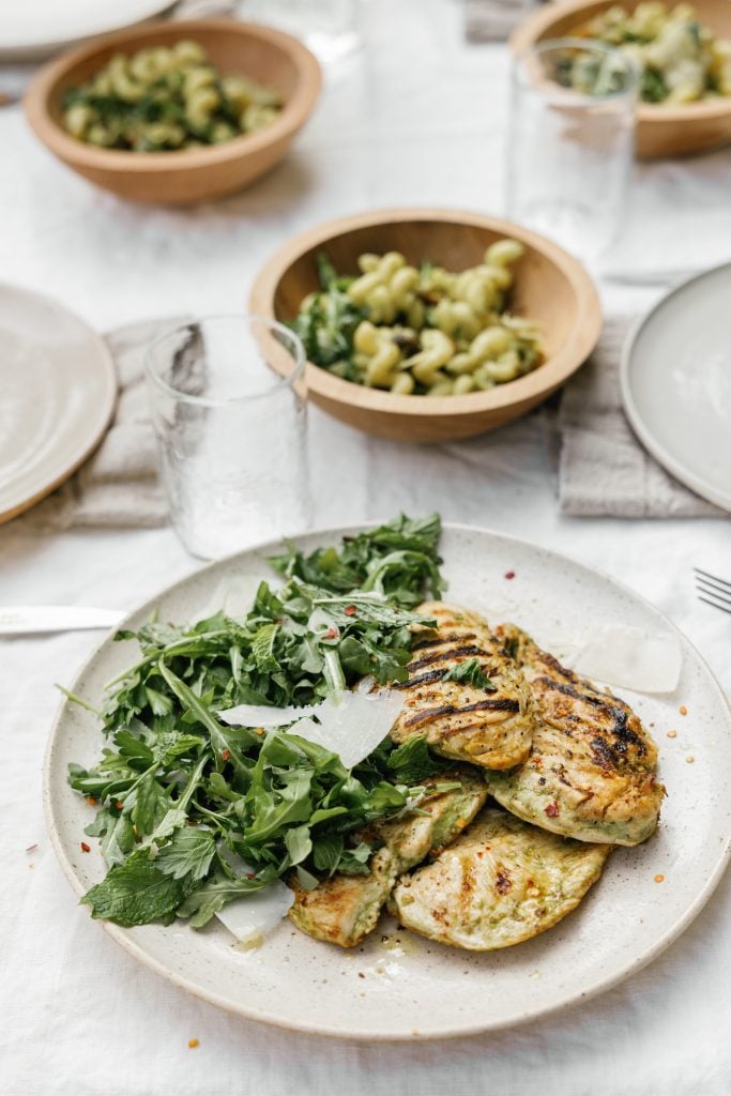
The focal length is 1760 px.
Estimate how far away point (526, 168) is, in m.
0.996
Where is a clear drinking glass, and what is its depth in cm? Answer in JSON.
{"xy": [230, 429], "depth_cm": 79.2}
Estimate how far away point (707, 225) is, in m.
1.010
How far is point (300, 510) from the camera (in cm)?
83.5
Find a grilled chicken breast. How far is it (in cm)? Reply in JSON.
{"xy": [497, 884], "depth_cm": 65.6}
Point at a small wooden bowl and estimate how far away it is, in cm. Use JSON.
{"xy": [454, 252], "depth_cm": 93.0}
